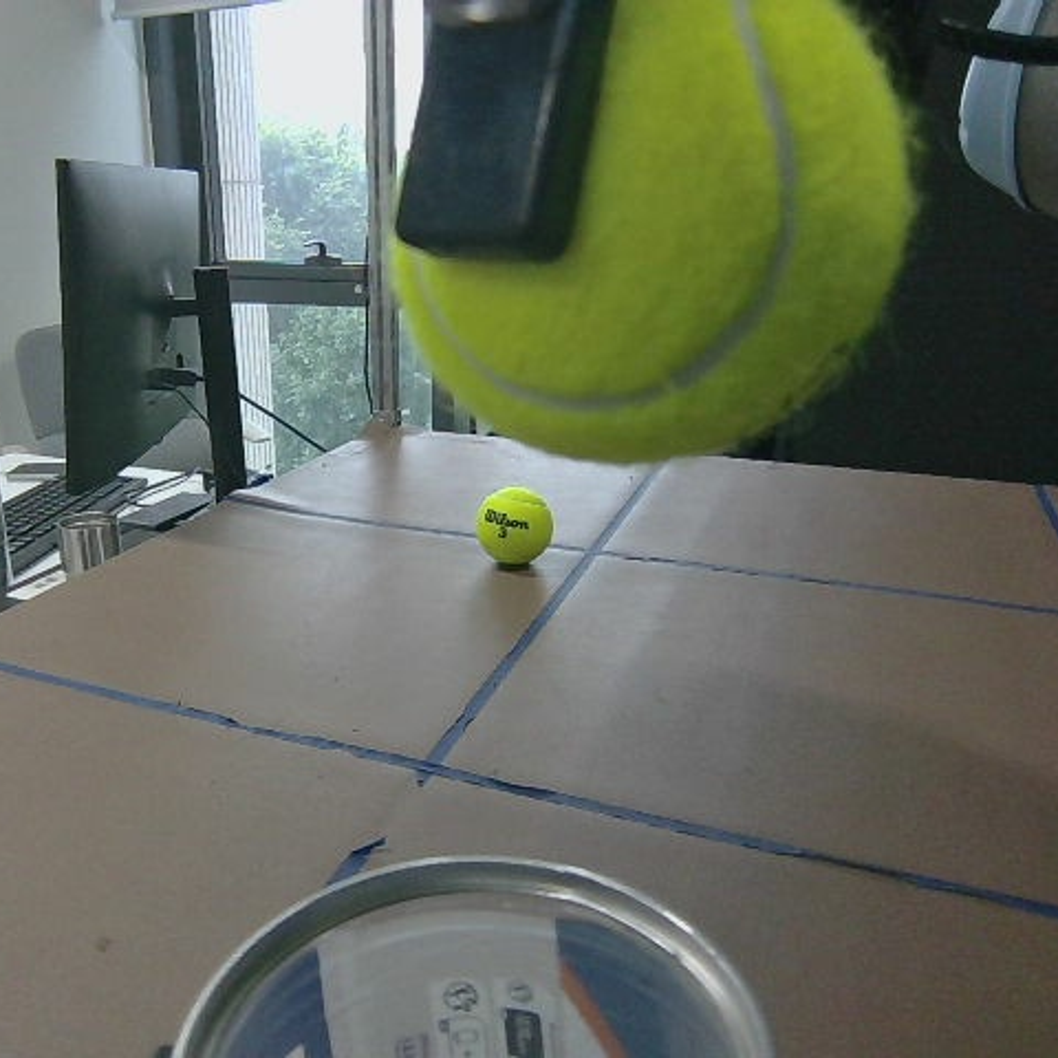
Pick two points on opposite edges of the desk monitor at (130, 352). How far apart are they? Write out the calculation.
Actual span ≈ 31.5 cm
Opposite edges: (128, 165), (132, 460)
Span in the image = √((132 - 128)² + (460 - 165)²) = 295 px
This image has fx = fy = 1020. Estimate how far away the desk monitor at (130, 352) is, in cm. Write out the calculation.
Distance = focal length × actual span / span in the image = 1020 × 31.5 / 295 = 108.9 cm
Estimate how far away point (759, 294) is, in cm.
10.5
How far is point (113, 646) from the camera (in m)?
0.76
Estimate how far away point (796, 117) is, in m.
0.10
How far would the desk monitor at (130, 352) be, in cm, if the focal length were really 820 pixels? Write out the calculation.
Distance = focal length × actual span / span in the image = 820 × 31.5 / 295 = 87.6 cm
